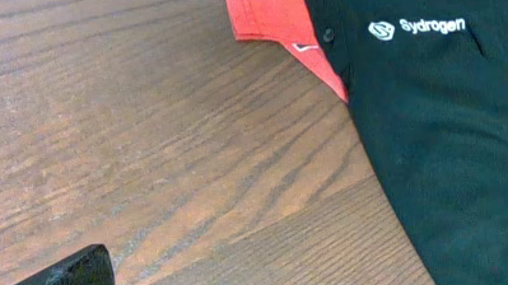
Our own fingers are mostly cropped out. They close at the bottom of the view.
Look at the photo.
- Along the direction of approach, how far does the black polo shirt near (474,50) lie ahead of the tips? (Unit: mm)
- 281mm.
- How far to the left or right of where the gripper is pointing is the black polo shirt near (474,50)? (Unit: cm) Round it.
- My estimate is 14cm to the right.
